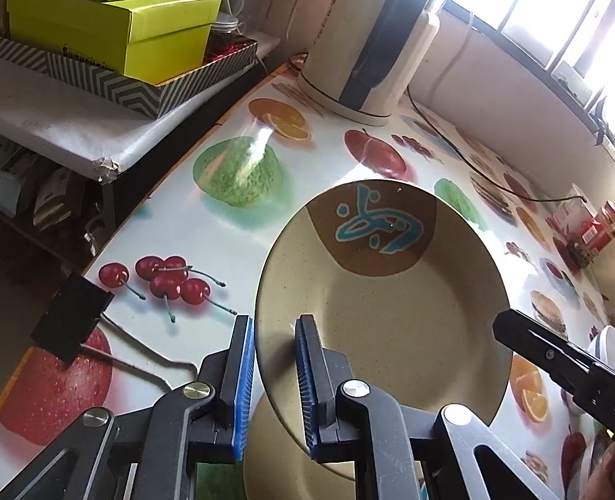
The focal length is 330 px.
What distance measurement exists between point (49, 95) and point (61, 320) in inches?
10.26

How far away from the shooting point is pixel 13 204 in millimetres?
381

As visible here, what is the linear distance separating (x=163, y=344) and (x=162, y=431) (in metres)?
0.115

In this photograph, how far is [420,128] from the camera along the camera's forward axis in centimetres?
49.9

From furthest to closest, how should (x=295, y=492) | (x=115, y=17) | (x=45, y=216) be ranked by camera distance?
(x=45, y=216) → (x=115, y=17) → (x=295, y=492)

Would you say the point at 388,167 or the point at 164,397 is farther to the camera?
the point at 388,167

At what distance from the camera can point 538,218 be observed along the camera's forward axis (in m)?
0.512

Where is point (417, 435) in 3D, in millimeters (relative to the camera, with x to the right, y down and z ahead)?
(28, 44, 68)

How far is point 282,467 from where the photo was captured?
5.55 inches

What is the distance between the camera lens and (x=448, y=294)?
170mm

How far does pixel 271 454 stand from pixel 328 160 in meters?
0.266

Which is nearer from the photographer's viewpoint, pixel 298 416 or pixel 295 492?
pixel 298 416

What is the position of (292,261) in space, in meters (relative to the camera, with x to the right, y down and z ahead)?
(-0.006, 0.005, 0.137)

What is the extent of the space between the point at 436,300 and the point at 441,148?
39.3 cm

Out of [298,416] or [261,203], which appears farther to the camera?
[261,203]

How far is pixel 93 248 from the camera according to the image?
43.4 centimetres

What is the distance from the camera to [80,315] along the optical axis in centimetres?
15.0

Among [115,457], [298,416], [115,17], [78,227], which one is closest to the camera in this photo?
[115,457]

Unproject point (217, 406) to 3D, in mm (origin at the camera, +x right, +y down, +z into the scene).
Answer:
(-21, 39, 74)

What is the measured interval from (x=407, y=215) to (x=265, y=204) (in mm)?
121

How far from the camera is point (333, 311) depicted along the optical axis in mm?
144

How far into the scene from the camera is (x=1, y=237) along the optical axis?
536mm

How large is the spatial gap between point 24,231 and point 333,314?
0.549 metres
